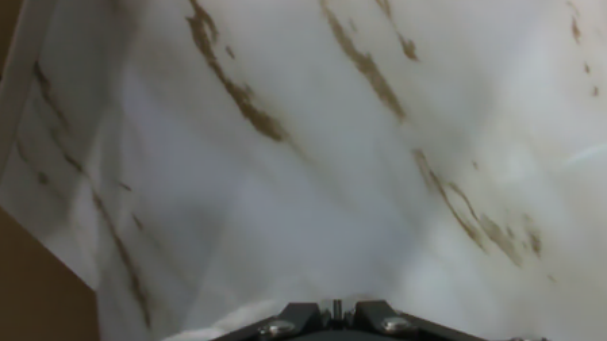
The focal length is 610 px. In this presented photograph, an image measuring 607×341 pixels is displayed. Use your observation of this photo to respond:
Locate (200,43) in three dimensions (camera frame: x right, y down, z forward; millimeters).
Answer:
(-60, -74, 359)

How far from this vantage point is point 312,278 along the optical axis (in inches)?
13.33

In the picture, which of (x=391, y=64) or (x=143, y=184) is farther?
(x=143, y=184)

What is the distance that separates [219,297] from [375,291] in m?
0.104

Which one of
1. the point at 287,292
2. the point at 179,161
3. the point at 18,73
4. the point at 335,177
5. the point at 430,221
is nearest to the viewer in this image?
the point at 430,221

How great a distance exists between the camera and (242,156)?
353mm

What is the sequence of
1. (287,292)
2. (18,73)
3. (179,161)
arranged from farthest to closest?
(18,73) > (179,161) > (287,292)

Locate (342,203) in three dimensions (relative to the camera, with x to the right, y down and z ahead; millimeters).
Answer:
(21, 18, 323)

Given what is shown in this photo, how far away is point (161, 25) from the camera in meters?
0.373

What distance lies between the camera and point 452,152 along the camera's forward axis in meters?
0.289

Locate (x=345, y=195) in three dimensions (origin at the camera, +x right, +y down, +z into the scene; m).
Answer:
(0.022, 0.013, 0.322)

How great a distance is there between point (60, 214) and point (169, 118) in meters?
0.122

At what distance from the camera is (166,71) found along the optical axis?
1.230 ft

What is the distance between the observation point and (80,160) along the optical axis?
0.422 m

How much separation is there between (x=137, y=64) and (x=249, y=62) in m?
0.085

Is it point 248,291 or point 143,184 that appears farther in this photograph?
point 143,184

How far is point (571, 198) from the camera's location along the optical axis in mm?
263

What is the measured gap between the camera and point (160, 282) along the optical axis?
15.66 inches

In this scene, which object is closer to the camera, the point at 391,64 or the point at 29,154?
the point at 391,64

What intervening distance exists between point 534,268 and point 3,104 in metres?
0.357

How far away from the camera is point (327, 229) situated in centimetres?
33.0

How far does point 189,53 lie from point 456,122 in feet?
0.547

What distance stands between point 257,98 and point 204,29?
5.4cm
